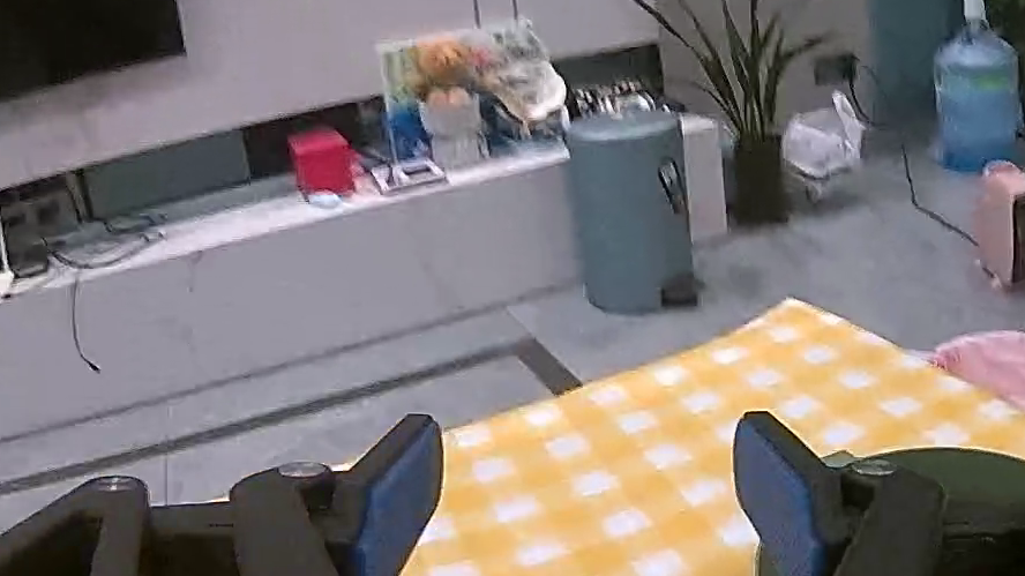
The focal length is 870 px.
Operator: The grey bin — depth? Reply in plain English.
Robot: Close to 177.3 cm.
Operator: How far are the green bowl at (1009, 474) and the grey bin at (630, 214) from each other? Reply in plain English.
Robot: Close to 135.6 cm.
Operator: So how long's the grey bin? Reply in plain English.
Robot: I'd put the grey bin at 42.0 cm.
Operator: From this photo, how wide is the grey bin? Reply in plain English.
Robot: Somewhere near 23.9 cm.
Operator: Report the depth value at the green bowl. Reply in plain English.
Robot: 43.7 cm, roughly.
